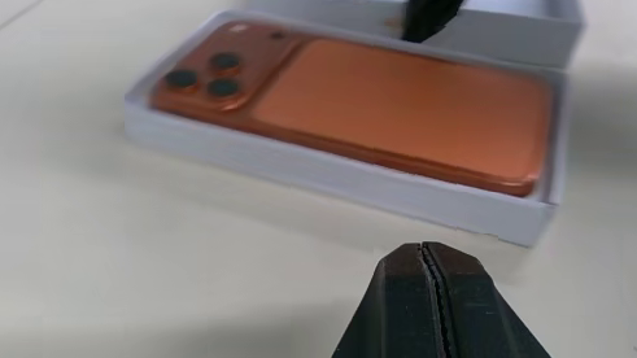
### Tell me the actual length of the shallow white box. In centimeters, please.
17.1

